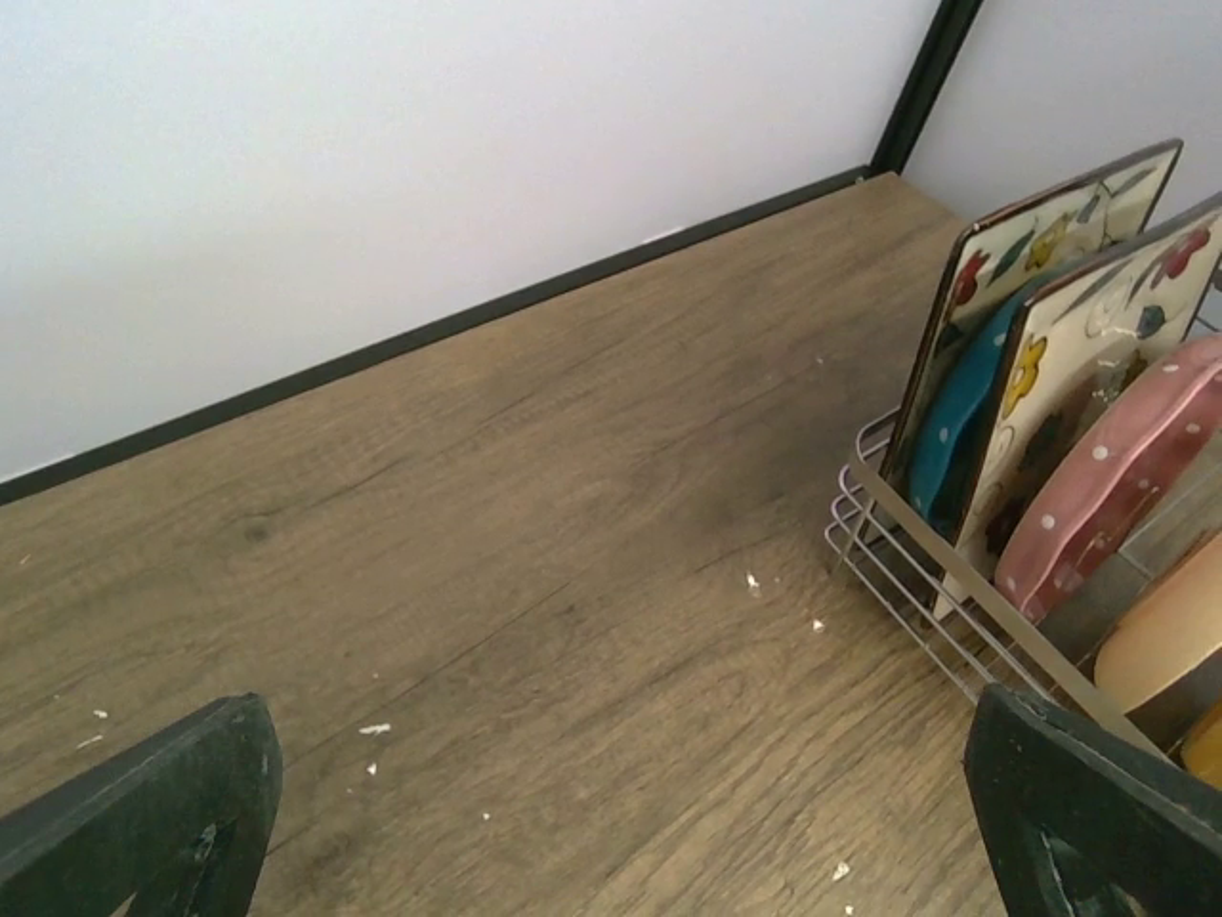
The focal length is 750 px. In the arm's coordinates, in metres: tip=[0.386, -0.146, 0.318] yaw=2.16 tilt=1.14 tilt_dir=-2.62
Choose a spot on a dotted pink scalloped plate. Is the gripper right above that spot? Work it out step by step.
Dotted pink scalloped plate: pixel (1138, 447)
Where the gripper would land: below the picture
Error right in the picture ≈ 0.256 m
Error up in the picture ≈ 0.189 m
Picture right, in the arm's axes = (cos(yaw), sin(yaw)) = (cos(2.16), sin(2.16)) = (-0.556, 0.831)
Picture up, in the arm's axes = (-sin(yaw), cos(yaw)) = (-0.831, -0.556)
Move = error right × picture right + error up × picture up = 0.256 × (-0.556, 0.831) + 0.189 × (-0.831, -0.556) = (-0.299, 0.108) m
Goal = tip + move = (0.386, -0.146) + (-0.299, 0.108) = (0.087, -0.038) m
Length of the move = √((-0.299)² + 0.108²) = 0.318 m
Lined up (within 0.02 m)? 0.318 ≥ 0.02, so no
